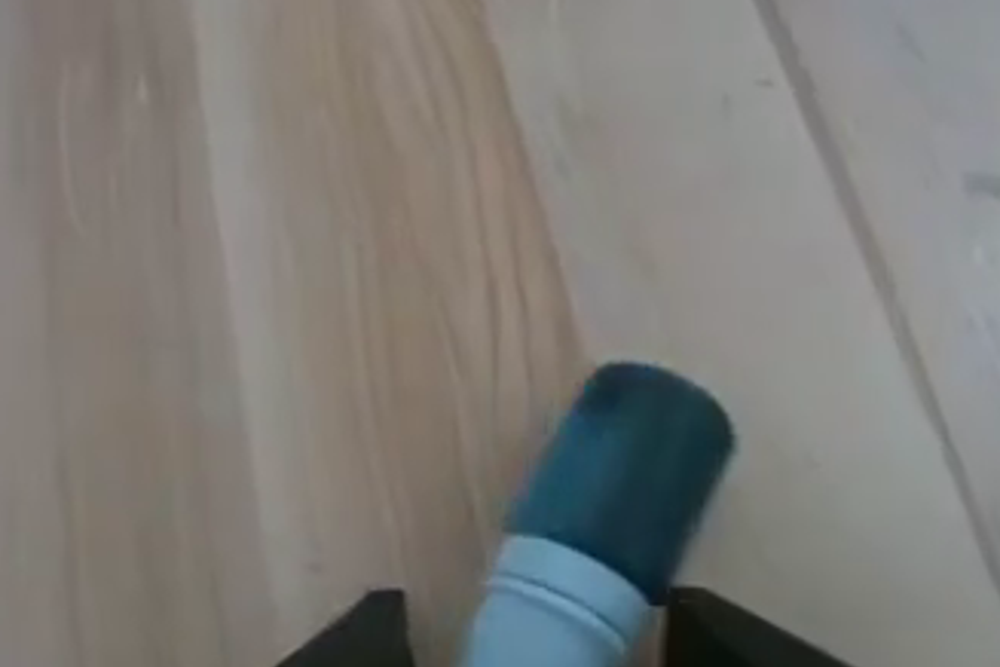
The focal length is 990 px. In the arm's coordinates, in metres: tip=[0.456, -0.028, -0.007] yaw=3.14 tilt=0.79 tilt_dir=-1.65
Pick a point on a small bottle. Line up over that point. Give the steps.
Small bottle: pixel (579, 576)
Spot straight below the gripper: (547, 628)
Offset right in the picture ≈ 0.001 m
Offset up in the picture ≈ 0.001 m
Picture right, in the arm's axes = (cos(yaw), sin(yaw)) = (cos(3.14), sin(3.14)) = (-1.000, 0.002)
Picture up, in the arm's axes = (-sin(yaw), cos(yaw)) = (-0.002, -1.000)
Move = offset right × picture right + offset up × picture up = 0.001 × (-1.000, 0.002) + 0.001 × (-0.002, -1.000) = (-0.001, -0.001) m
New position = tip + move = (0.456, -0.028) + (-0.001, -0.001) = (0.455, -0.029) m
Distance to move = √((-0.001)² + (-0.001)²) = 0.001 m
Already lined up (within 0.02 m)? 0.001 < 0.02, so yes
